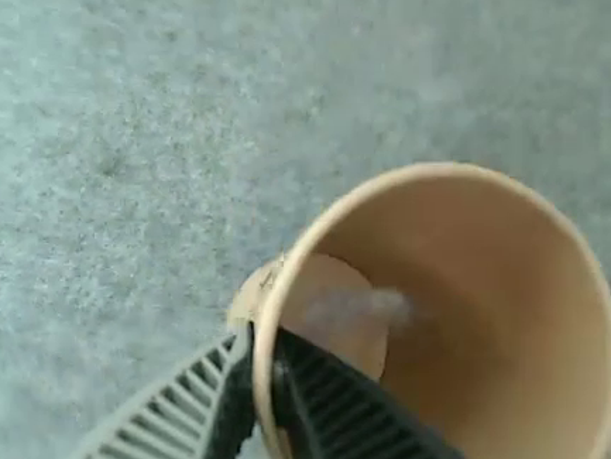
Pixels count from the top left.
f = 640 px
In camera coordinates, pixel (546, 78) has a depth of 10in.
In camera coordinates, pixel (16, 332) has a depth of 9in.
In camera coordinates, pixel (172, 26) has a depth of 10in.
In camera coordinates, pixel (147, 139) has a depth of 10in.
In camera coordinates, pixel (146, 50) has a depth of 10in.
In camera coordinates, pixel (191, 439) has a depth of 4in.
